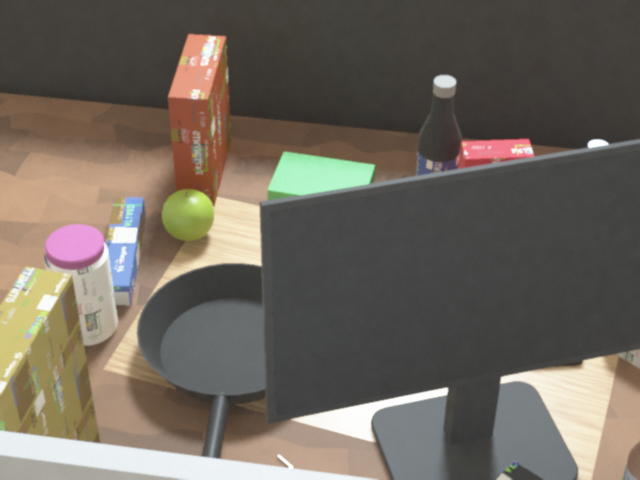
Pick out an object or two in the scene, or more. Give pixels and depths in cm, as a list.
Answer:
- pan (209, 339): 166.1 cm

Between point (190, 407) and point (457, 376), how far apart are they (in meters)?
0.36

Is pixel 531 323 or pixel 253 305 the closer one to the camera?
pixel 531 323

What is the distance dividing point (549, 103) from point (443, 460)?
2.290 ft

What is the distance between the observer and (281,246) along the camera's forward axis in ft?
4.02

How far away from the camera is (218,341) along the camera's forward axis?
165.8 centimetres

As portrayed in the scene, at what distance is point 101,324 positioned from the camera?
1.64m

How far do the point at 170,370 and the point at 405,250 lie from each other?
0.47 metres

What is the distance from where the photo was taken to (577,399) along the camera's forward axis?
1591 mm

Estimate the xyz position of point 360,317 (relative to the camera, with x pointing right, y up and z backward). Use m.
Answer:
(0.042, -0.081, -1.321)

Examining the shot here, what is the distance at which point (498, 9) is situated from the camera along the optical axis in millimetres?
1874

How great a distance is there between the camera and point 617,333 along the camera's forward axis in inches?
57.15

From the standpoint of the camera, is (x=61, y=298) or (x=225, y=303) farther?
(x=225, y=303)

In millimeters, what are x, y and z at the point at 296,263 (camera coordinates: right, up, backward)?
(-23, -23, -1246)

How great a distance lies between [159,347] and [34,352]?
380mm

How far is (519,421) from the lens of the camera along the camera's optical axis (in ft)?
5.09

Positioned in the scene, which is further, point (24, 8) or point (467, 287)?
point (24, 8)

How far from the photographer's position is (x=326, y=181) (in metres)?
1.87
